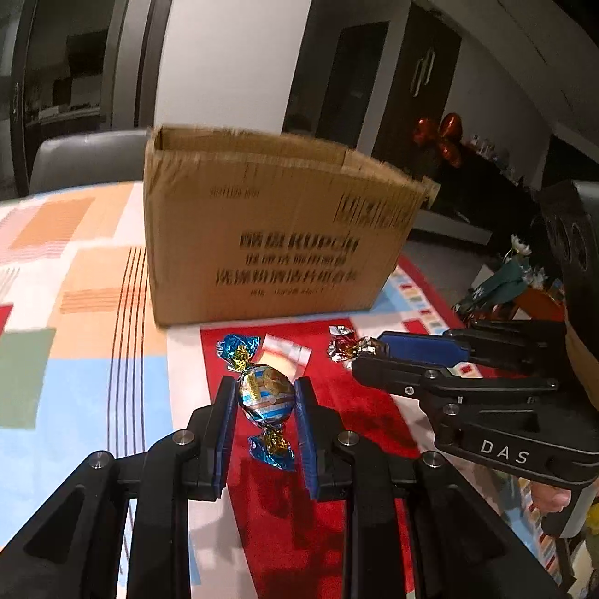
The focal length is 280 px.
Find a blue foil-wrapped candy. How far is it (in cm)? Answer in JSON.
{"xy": [267, 391], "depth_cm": 11.0}
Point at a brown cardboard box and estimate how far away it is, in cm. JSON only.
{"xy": [259, 225], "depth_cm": 19.4}
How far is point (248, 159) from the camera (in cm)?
15.7
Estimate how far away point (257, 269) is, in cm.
22.3
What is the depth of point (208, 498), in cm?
6.6
